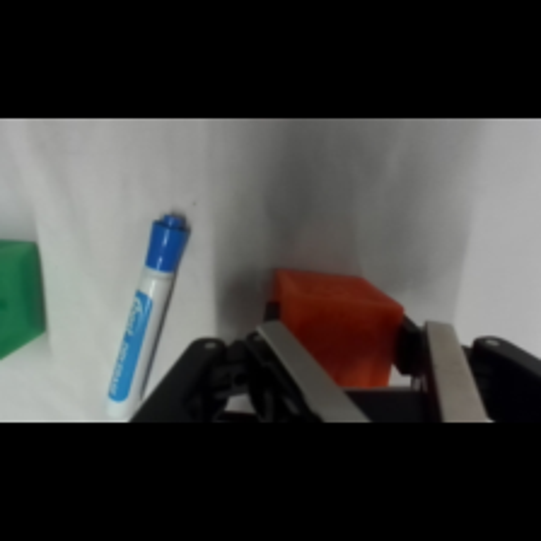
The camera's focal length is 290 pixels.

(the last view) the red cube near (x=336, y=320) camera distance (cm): 12.6
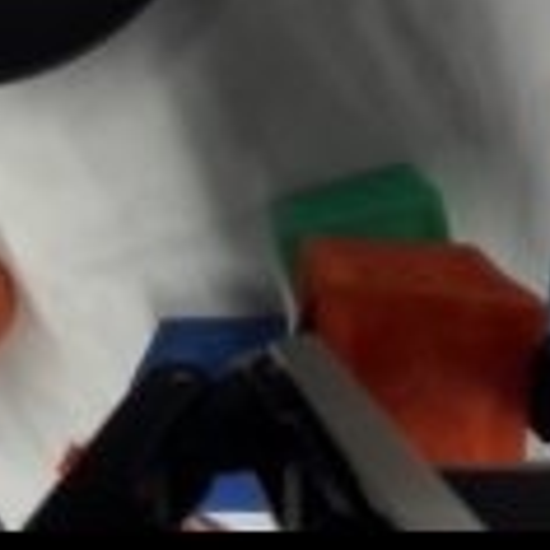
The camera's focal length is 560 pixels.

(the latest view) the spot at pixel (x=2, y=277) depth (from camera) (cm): 23.9
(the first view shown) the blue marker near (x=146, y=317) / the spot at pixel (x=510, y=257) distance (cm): 21.1
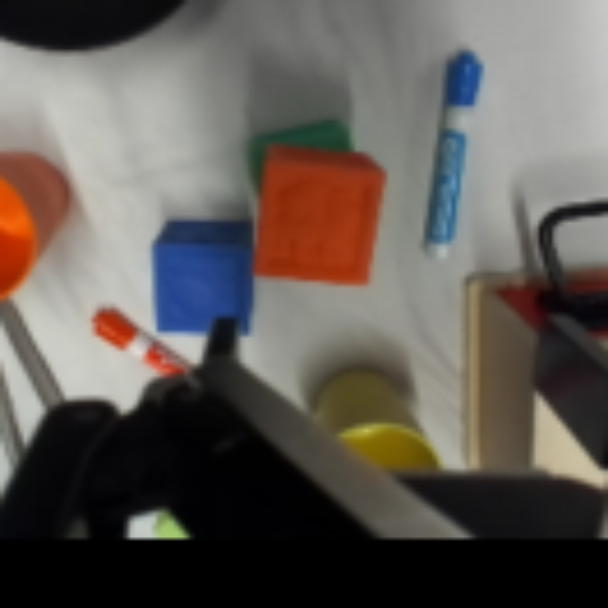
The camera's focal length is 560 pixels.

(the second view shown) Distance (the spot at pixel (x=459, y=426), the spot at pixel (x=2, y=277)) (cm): 19.3
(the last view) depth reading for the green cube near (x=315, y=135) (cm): 30.5
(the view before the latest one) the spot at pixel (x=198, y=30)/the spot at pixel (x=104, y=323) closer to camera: spot at pixel (x=198, y=30)
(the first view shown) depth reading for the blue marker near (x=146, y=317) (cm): 15.6
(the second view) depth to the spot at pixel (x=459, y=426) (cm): 13.2
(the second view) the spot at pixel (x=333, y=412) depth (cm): 9.0
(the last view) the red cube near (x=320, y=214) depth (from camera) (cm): 25.1
